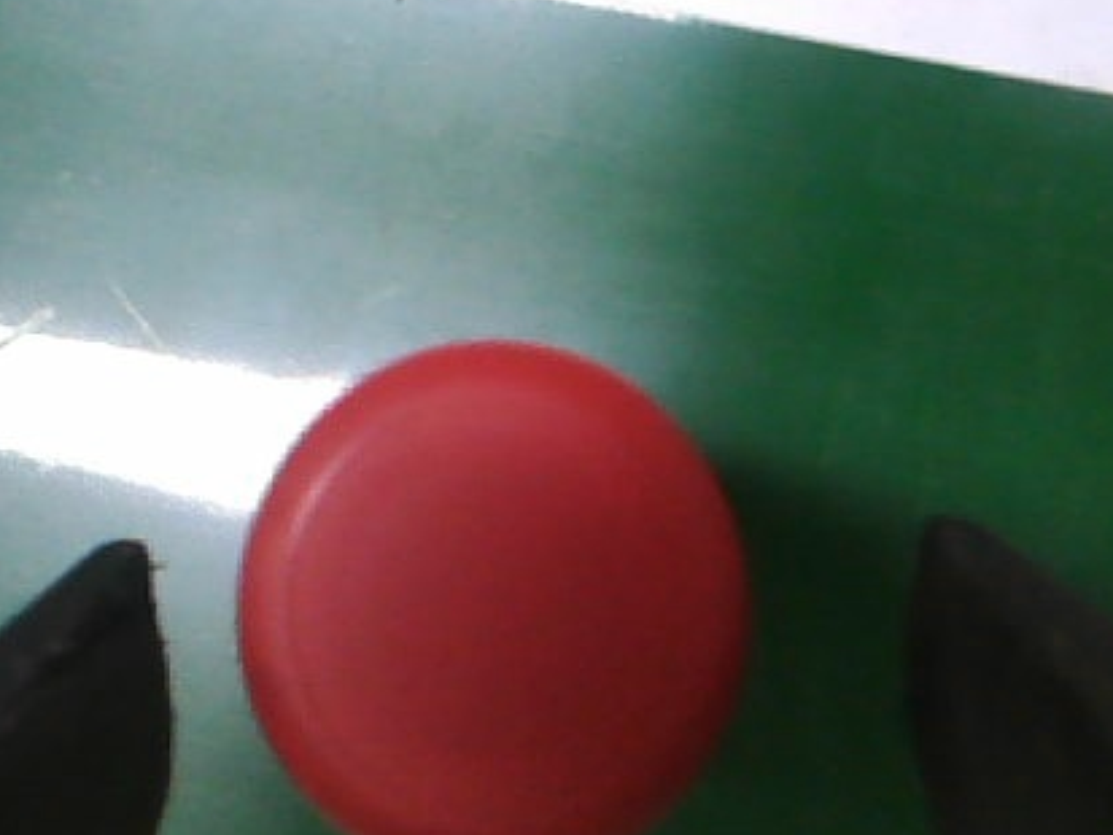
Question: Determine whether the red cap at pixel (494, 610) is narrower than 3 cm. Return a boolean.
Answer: false

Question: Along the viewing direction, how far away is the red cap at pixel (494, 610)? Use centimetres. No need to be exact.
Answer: 10 cm

